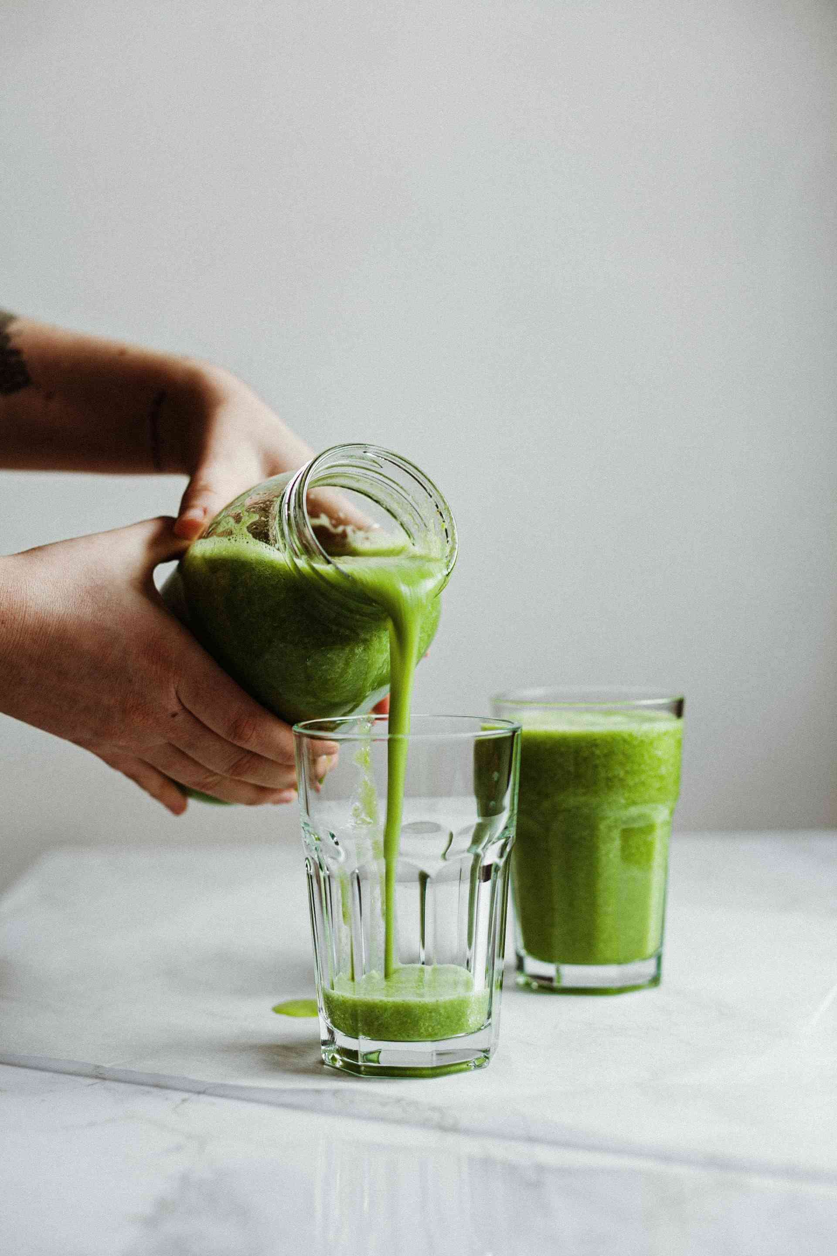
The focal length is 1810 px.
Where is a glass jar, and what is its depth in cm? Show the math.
Position in the image: (314, 578)
Edges: (231, 674), (412, 465)
Size in the image = √((412 − 231)² + (674 − 465)²) = 276 px
Physical size ≈ 11.6 cm
Distance from the camera = focal length × physical size ÷ size in the image = 1810 × 11.6 ÷ 276 = 76.1 cm
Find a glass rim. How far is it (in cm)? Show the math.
Position in the image: (457, 735)
Edges: (291, 730), (520, 727)
Size in the image = √((520 − 291)² + (730 − 727)²) = 229 px
Physical size ≈ 9.1 cm
Distance from the camera = focal length × physical size ÷ size in the image = 1810 × 9.1 ÷ 229 = 71.9 cm
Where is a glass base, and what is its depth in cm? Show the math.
Position in the image: (407, 1055)
Edges: (323, 1056), (491, 1054)
Size in the image = √((491 − 323)² + (1056 − 1054)²) = 168 px
Physical size ≈ 6.5 cm
Distance from the camera = focal length × physical size ÷ size in the image = 1810 × 6.5 ÷ 168 = 70.0 cm
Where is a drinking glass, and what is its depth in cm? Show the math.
Position in the image: (409, 888)
Edges: (407, 1074), (412, 717)
Size in the image = √((412 − 407)² + (1074 − 717)²) = 357 px
Physical size ≈ 14.0 cm
Distance from the camera = focal length × physical size ÷ size in the image = 1810 × 14.0 ÷ 357 = 71.0 cm
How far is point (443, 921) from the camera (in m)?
0.72
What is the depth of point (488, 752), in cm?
71.2
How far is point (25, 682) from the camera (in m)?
0.81
